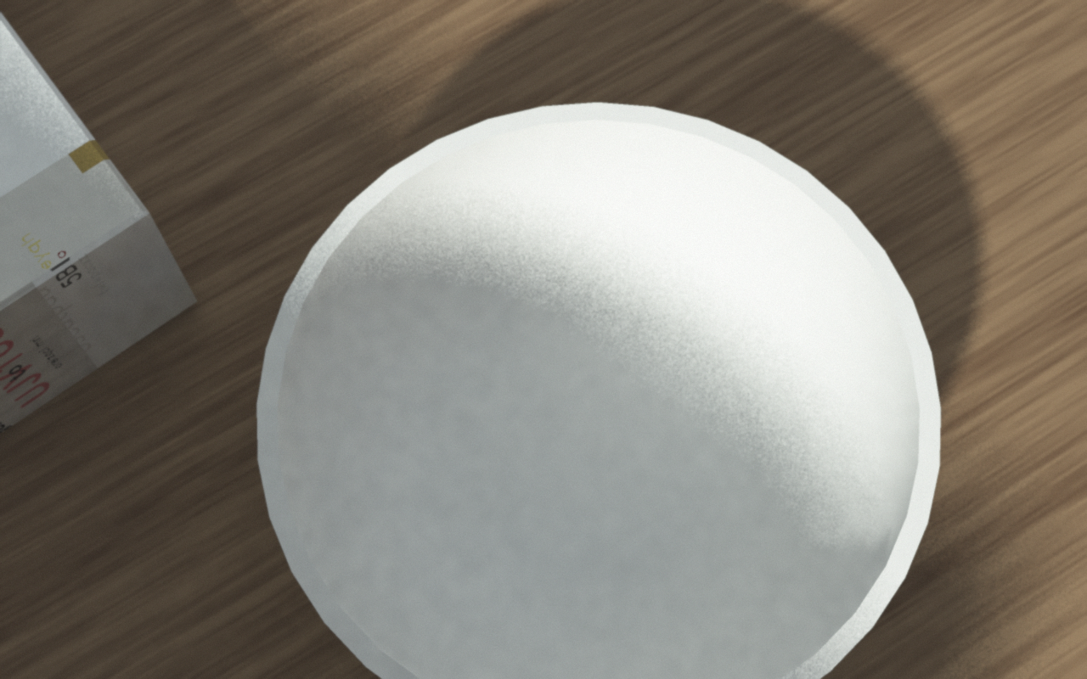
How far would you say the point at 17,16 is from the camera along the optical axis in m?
0.31

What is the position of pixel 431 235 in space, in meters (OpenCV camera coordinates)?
(-0.018, -0.017, 0.274)

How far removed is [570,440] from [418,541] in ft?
0.10

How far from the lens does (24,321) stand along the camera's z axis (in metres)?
0.26

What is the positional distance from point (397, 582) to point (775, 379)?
69 mm

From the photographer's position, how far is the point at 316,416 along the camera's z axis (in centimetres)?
26.3

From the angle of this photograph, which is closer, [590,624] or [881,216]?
[590,624]

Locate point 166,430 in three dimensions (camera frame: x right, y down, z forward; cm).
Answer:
(-6.2, 1.5, 28.3)

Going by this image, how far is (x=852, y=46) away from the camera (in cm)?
30.6

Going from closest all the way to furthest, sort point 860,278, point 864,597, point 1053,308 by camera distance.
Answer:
point 864,597, point 860,278, point 1053,308

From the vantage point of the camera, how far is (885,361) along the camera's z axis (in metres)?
0.26

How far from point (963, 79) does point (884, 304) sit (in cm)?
6.7

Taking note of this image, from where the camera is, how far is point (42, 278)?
252 mm

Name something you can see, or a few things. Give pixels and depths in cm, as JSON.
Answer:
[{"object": "bowl", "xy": [598, 409], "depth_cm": 27.9}]

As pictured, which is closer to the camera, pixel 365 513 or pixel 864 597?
pixel 864 597

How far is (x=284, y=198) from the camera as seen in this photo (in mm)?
297

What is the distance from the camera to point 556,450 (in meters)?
0.28

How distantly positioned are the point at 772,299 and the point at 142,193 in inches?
4.32
